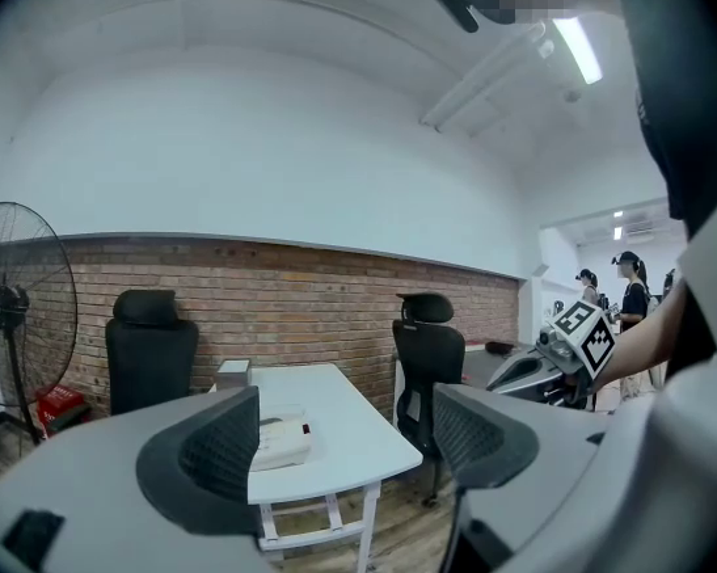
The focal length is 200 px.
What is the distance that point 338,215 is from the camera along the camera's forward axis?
3.723 ft

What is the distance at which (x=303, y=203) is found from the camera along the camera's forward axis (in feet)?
3.441

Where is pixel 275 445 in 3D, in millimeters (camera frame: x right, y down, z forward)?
(-179, 352, 345)

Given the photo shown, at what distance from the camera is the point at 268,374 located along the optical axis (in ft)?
2.942

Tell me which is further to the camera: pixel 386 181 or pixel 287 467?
pixel 386 181

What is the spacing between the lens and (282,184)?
100.4 cm

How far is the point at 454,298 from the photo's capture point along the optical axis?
1.713m

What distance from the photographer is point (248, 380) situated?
678mm

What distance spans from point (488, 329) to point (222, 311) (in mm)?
2417

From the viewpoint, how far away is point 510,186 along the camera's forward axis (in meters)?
2.262

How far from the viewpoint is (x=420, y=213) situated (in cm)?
141.7

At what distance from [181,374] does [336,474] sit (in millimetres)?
866

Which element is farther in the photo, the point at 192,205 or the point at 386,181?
the point at 386,181

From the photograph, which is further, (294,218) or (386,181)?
(386,181)

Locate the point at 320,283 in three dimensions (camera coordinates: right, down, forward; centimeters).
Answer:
(-23.1, -1.6, 119.1)

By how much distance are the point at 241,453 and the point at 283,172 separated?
1.259 metres

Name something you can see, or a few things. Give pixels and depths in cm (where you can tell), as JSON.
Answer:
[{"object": "floor fan", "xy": [8, 306]}, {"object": "phone", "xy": [279, 437], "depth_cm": 37.1}]

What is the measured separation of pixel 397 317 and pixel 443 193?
1.139 meters
